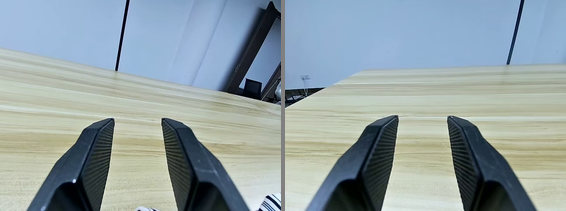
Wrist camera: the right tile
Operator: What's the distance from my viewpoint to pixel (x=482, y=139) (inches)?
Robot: Maybe 2.6 in.
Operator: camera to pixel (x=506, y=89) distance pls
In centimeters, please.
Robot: About 43.4 cm from the camera.
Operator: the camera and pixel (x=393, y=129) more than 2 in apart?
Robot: Yes.
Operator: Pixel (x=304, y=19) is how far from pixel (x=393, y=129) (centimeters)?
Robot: It comes to 188.3 cm.
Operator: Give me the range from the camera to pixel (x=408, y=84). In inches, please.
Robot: Roughly 21.0 in from the viewpoint.
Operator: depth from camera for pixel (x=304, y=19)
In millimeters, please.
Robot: Estimated at 1256 mm.
